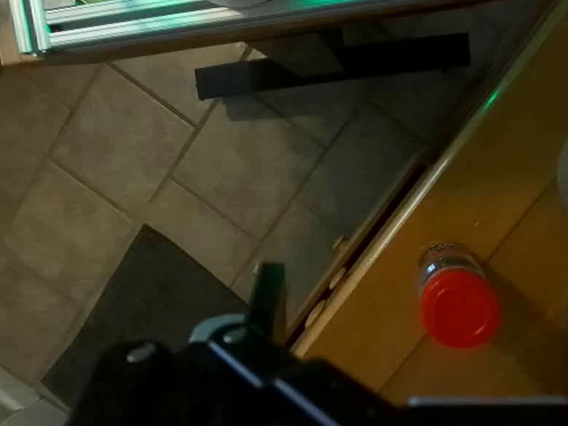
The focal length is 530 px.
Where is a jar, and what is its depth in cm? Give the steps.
Pixel: (460, 312)
Opposite edges: (421, 298), (493, 292)
Apparent span = √((493 - 421)² + (298 - 292)²) = 72 px
Physical span ≈ 4.8 cm
Depth = focal length × physical span / apparent span = 530 × 4.8 / 72 = 35.3 cm
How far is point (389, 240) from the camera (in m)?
0.487
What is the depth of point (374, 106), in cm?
129.0
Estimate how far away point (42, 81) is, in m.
1.394
